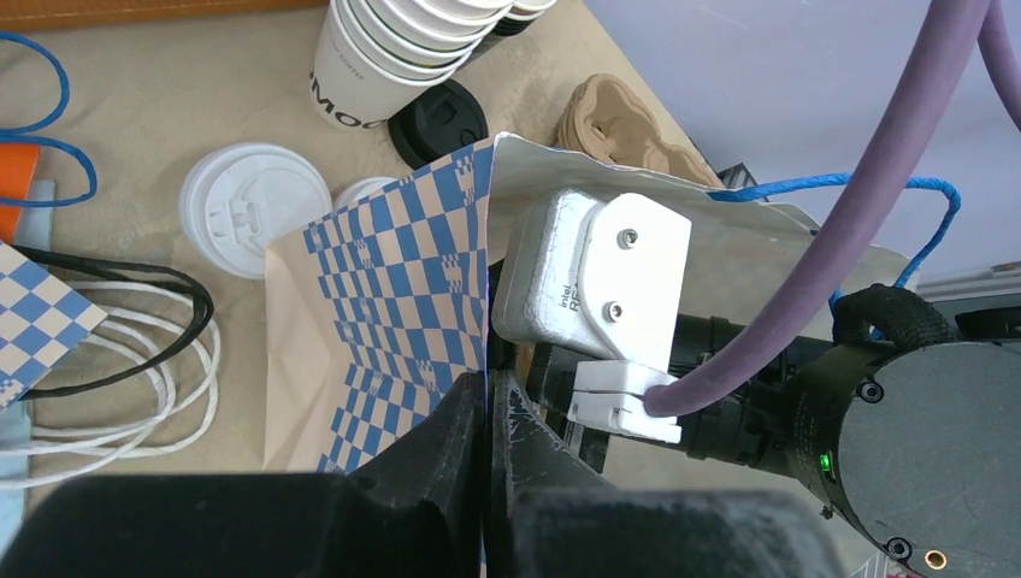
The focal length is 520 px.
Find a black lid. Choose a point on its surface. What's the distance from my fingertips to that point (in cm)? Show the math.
Where the fingertips would meet: at (491, 381), depth ≈ 14.8 cm
Black lid: at (437, 125), depth ≈ 42.3 cm
Forward = object depth - fingertip depth = 42.3 - 14.8 = 27.5 cm
Right of the fingertips ≈ -5.8 cm
Down from the fingertips ≈ -16.2 cm
Straight-line distance = √(forward² + right² + down²) = √(27.5² + (-5.8)² + (-16.2)²) = 32.4 cm
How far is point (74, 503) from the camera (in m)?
0.03
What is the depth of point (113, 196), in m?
0.31
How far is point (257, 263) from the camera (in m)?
0.33
